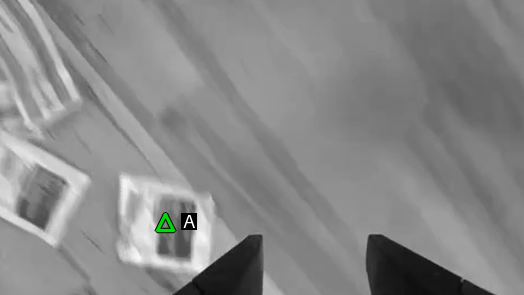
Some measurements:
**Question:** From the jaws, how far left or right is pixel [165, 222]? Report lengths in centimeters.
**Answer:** left 7.9

